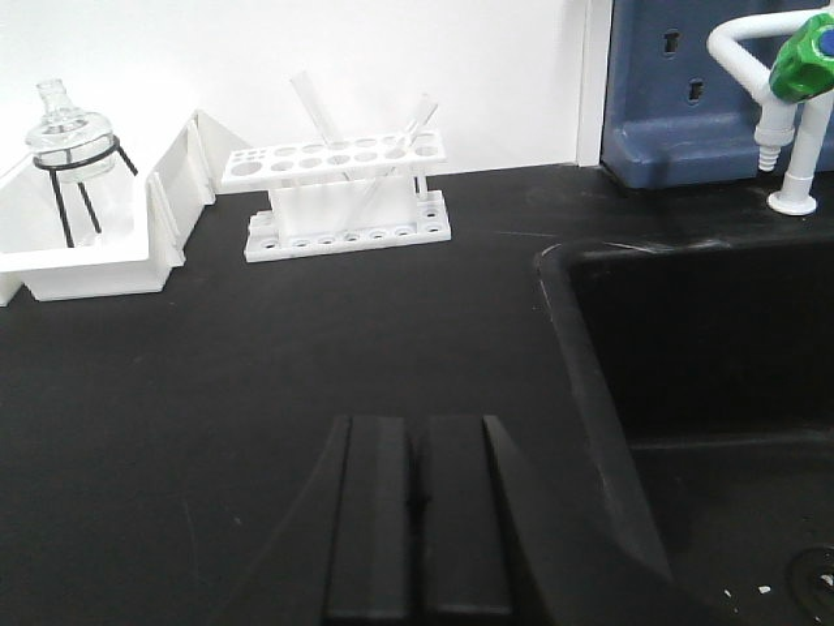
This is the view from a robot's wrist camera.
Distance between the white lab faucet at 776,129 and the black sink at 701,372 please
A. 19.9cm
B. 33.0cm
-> B
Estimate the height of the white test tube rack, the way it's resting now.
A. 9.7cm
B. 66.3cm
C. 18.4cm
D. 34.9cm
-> A
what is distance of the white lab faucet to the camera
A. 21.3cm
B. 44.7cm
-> B
